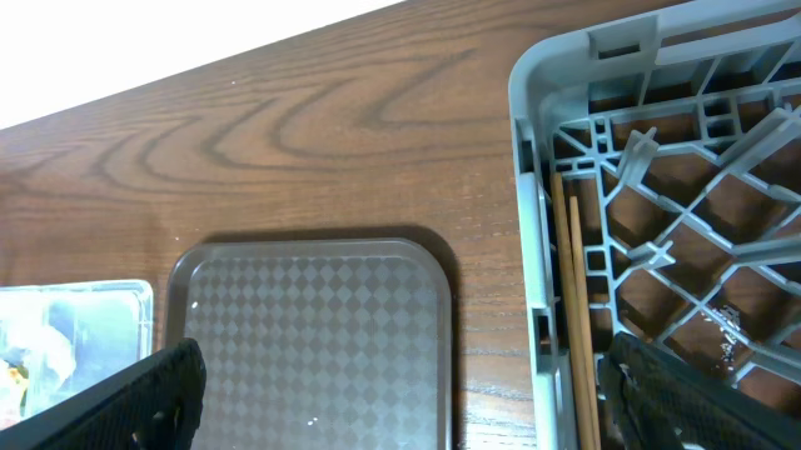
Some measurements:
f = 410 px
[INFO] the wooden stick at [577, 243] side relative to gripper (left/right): Right
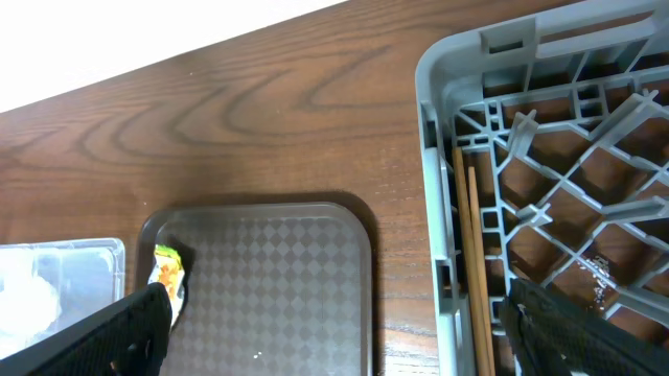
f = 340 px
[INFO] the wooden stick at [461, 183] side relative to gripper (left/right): Right
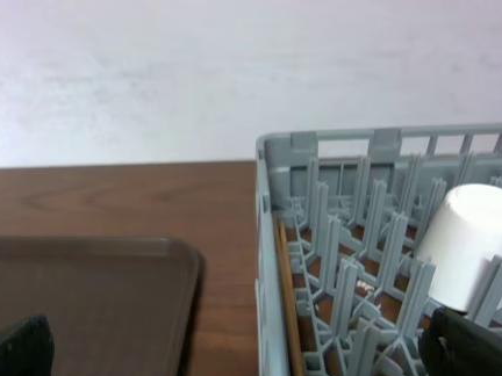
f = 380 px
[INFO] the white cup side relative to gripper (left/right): Right
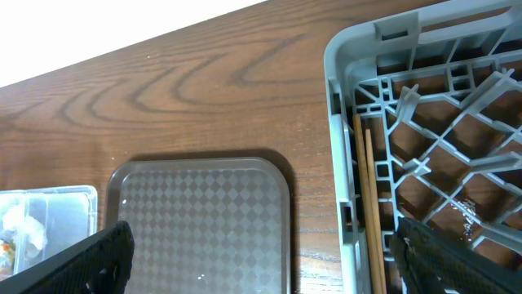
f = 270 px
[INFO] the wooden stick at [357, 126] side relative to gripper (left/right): Right
